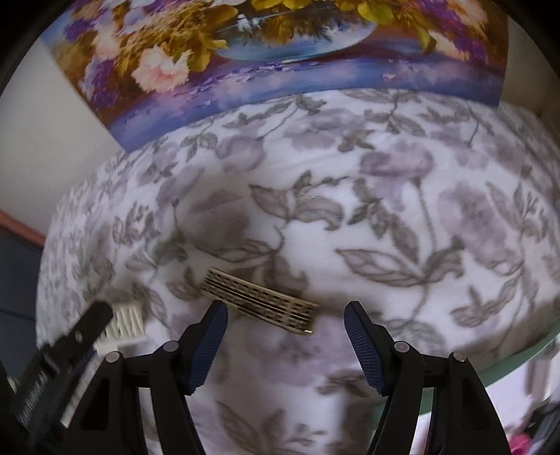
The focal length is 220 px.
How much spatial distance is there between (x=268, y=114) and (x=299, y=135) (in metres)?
0.056

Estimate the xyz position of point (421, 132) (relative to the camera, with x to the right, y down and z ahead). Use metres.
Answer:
(0.129, -0.107, 0.149)

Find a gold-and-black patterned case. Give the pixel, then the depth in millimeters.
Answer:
(259, 301), 128 millimeters

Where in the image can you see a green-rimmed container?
(518, 361)

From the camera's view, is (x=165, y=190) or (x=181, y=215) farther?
(x=165, y=190)

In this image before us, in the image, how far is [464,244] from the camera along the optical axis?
0.116 meters

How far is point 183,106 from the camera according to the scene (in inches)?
8.26

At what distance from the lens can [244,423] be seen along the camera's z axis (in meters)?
0.117

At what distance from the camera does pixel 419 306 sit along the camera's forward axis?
114mm

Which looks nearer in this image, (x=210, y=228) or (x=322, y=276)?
(x=322, y=276)

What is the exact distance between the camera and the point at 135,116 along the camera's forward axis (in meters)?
0.209

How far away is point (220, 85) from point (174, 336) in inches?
10.38

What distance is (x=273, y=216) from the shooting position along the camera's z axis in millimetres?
150

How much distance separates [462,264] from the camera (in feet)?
0.369

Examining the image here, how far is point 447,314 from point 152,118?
0.383 m

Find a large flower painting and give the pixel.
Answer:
(280, 53)

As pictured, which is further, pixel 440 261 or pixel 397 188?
pixel 397 188

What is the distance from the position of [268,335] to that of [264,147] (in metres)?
0.158

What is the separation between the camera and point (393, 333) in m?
0.114

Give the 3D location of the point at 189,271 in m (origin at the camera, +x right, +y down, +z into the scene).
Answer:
(-0.077, 0.020, 0.164)

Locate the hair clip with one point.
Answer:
(126,320)
